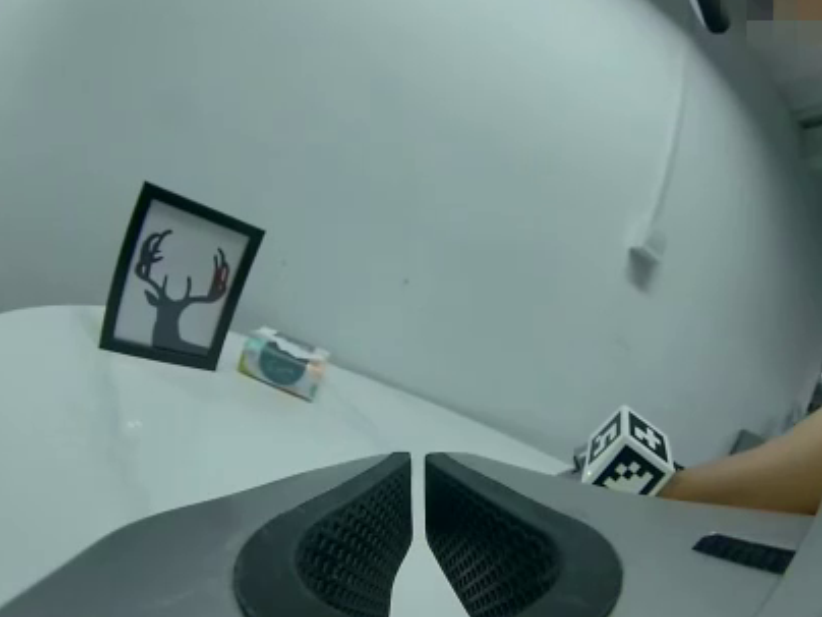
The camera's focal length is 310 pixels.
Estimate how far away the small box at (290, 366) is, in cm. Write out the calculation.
Actual span: about 11.9 cm
Edge pixels: (242, 347), (320, 378)
Span in the image = sqrt((320 - 242)^2 + (378 - 347)^2) = 84 px
Distance from the camera = focal length * actual span / span in the image = 310 * 11.9 / 84 = 43.9 cm
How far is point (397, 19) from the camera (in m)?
0.552
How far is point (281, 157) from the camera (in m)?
0.565
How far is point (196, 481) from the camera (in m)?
0.207
